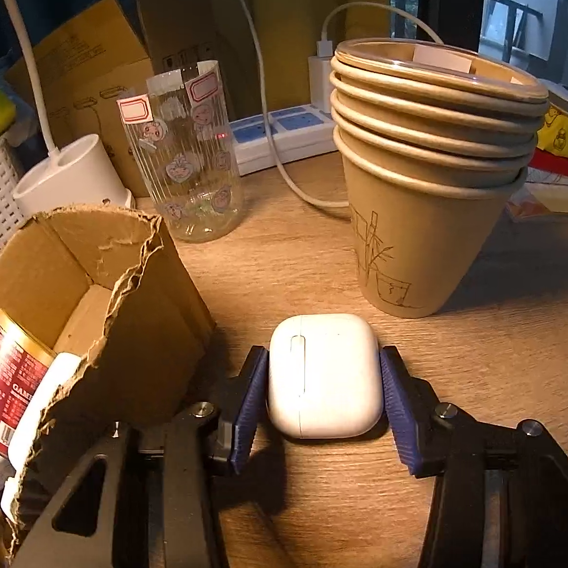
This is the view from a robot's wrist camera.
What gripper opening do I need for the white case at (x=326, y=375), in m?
Approx. 0.041 m.

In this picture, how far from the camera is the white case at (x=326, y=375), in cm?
Approx. 10.3 cm.

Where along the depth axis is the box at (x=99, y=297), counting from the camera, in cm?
Approx. 14.9 cm.

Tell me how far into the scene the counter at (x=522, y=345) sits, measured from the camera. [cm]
Approx. 12.5 cm.

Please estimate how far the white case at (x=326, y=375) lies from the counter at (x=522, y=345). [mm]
Approx. 103 mm.

